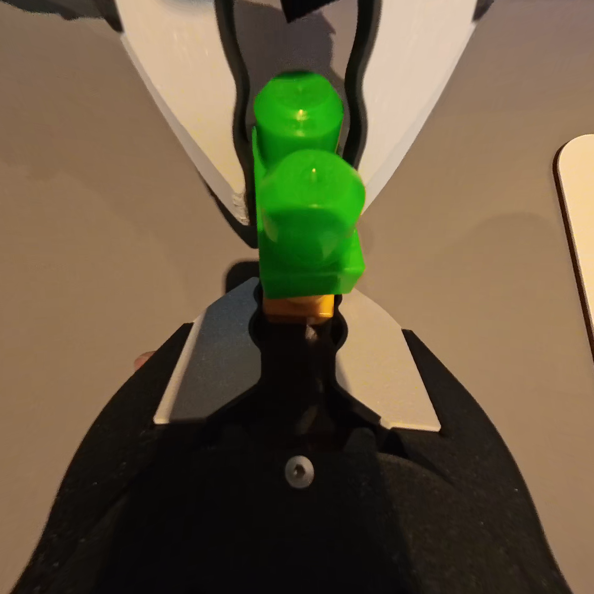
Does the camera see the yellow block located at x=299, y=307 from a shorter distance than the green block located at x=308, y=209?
nope

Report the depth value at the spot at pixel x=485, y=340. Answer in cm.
approximately 14.6 centimeters

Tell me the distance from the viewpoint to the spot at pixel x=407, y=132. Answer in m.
approximately 0.071 meters

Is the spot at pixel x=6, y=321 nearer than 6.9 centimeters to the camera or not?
nope

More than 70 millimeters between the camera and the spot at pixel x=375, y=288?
yep

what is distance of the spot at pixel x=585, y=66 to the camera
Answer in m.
approximately 0.188 meters

